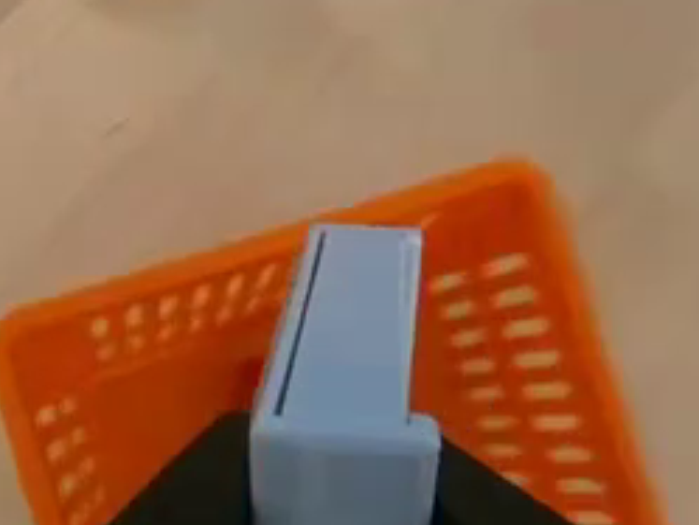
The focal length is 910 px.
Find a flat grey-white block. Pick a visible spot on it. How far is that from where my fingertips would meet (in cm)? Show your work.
Where the fingertips would meet: at (311, 454), depth ≈ 11.0 cm
Flat grey-white block: at (338, 456), depth ≈ 7.8 cm
Forward = object depth - fingertip depth = 7.8 - 11.0 = -3.2 cm
Right of the fingertips ≈ -0.1 cm
Down from the fingertips ≈ -0.5 cm
Straight-line distance = √(forward² + right² + down²) = √((-3.2)² + (-0.1)² + (-0.5)²) = 3.2 cm
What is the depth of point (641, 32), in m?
0.25
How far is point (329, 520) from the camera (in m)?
0.08
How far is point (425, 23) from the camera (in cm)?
23.9
